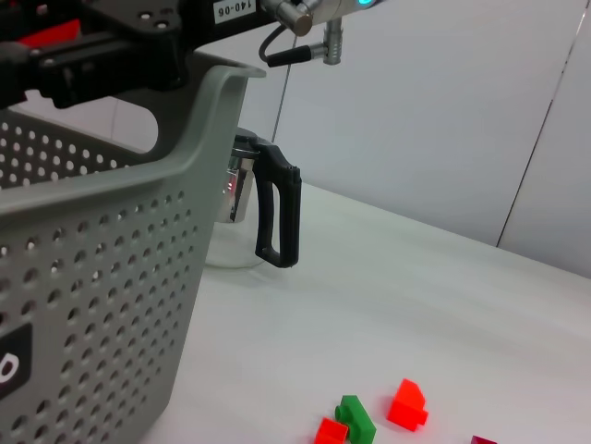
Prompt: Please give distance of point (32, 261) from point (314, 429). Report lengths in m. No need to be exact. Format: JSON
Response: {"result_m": 0.23}

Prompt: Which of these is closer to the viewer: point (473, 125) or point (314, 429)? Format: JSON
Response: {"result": "point (314, 429)"}

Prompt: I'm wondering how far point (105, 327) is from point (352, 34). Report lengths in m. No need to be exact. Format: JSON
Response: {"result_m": 0.72}

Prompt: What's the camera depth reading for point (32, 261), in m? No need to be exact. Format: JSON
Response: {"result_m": 0.16}

